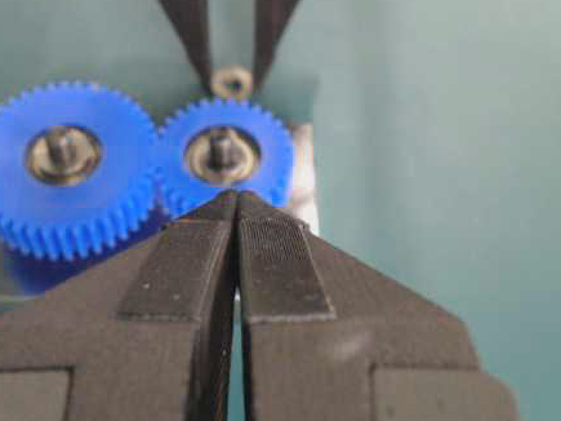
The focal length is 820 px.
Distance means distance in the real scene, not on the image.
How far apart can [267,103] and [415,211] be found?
9.4 cm

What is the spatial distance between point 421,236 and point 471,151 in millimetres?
58

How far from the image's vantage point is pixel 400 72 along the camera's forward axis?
43.2 cm

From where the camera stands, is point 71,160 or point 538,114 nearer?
point 71,160

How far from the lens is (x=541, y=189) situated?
392mm

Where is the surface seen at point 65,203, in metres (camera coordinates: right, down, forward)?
(-0.084, -0.003, 0.318)

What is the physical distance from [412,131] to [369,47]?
0.06 meters

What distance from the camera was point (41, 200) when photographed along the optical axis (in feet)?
1.04

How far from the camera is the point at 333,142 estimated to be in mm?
403

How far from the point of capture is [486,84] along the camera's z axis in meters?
0.43

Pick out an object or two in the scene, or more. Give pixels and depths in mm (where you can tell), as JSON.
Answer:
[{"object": "smaller blue gear", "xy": [253, 181]}, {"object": "washer", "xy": [231, 83], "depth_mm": 413}]

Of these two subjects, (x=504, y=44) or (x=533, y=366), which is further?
(x=504, y=44)

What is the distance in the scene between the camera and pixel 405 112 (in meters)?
0.42

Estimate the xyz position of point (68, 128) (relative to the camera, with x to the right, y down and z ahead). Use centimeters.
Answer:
(-8.6, -3.3, 33.2)

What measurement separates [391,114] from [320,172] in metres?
0.05

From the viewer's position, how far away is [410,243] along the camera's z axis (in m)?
0.37

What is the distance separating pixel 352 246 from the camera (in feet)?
1.22
